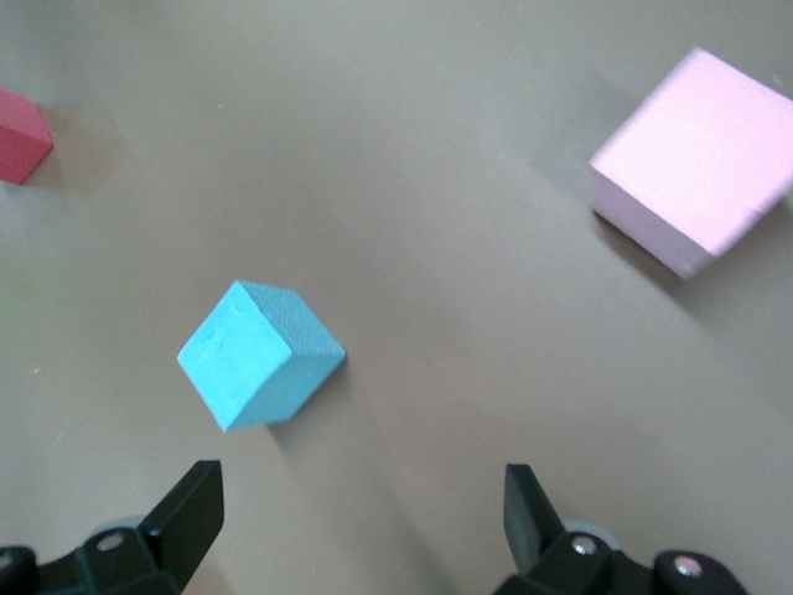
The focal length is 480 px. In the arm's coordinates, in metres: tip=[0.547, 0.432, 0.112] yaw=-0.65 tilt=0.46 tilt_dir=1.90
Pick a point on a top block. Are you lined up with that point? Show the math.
Top block: pixel (698, 164)
Going straight down, the gripper lands at: (461, 428)
Offset right in the picture ≈ 0.118 m
Offset up in the picture ≈ 0.115 m
Picture right, in the arm's axes = (cos(yaw), sin(yaw)) = (cos(-0.65), sin(-0.65)) = (0.796, -0.605)
Picture up, in the arm's axes = (-sin(yaw), cos(yaw)) = (0.605, 0.796)
Move = offset right × picture right + offset up × picture up = 0.118 × (0.796, -0.605) + 0.115 × (0.605, 0.796) = (0.164, 0.020) m
Goal = tip + move = (0.547, 0.432) + (0.164, 0.020) = (0.711, 0.452) m
Length of the move = √(0.164² + 0.020²) = 0.165 m
Lined up (within 0.02 m)? 0.165 ≥ 0.02, so no
